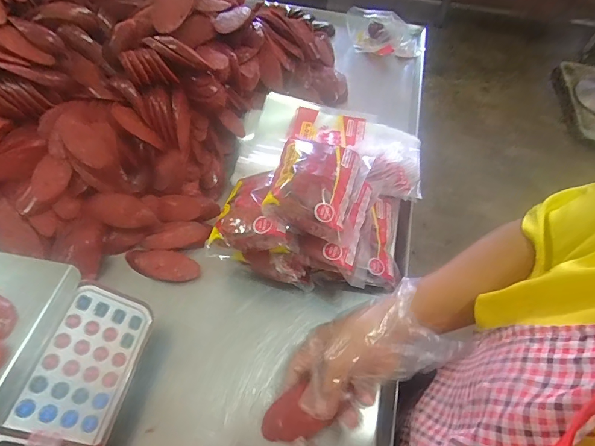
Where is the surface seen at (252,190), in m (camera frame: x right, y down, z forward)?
(-0.053, -0.038, 0.434)

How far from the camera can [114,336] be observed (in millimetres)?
368

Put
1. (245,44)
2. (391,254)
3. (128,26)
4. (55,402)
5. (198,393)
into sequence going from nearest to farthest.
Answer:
(55,402), (198,393), (391,254), (128,26), (245,44)

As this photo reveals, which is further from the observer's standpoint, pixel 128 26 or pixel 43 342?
pixel 128 26

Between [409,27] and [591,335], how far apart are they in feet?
2.561

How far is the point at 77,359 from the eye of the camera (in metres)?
0.342

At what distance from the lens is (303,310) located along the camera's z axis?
446 millimetres

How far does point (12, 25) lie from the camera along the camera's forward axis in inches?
19.70

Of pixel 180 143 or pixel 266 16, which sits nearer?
pixel 180 143

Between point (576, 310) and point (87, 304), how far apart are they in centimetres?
40.5

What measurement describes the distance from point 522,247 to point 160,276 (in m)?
0.404

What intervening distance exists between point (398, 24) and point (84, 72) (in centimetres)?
59.0

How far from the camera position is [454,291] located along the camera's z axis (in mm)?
350

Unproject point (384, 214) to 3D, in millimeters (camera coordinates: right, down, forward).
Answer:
(118, -11, 498)

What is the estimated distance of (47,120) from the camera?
1.572 feet

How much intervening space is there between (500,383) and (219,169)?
0.445 metres

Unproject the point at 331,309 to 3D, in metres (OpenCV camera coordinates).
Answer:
(0.042, 0.105, 0.448)

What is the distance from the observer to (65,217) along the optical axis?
0.462 meters

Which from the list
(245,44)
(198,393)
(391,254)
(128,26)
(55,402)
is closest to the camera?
(55,402)

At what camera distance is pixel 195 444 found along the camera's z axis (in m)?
0.368

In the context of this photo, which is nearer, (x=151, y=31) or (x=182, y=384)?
(x=182, y=384)

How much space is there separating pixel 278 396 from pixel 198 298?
15.4cm

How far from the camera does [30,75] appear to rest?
484mm
